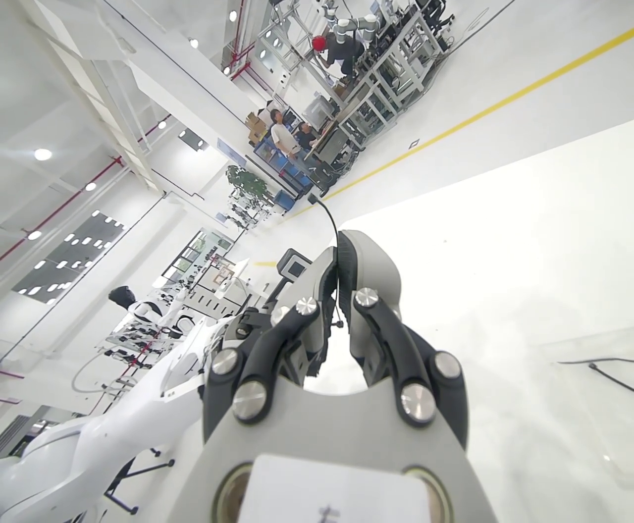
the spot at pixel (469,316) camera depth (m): 0.33
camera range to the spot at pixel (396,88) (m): 3.65
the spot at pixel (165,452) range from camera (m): 2.50
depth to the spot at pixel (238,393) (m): 0.06
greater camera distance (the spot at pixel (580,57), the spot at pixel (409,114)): spot at pixel (409,114)
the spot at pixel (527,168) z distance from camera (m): 0.41
